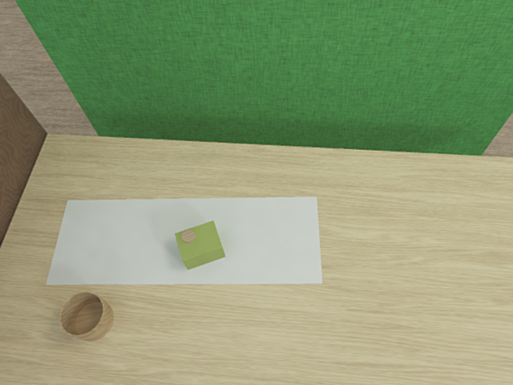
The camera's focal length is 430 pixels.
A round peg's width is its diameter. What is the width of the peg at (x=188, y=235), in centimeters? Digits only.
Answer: 3.1
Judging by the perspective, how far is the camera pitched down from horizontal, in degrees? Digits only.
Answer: 61
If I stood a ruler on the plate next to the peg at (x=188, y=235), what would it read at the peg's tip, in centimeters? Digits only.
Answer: 0.6
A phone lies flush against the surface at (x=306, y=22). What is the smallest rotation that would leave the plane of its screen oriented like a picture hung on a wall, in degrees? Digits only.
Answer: 0
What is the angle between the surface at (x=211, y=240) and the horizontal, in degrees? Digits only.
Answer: 0
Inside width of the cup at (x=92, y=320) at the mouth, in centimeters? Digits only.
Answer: 8.8
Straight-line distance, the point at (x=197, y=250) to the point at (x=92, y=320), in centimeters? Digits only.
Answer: 27.8
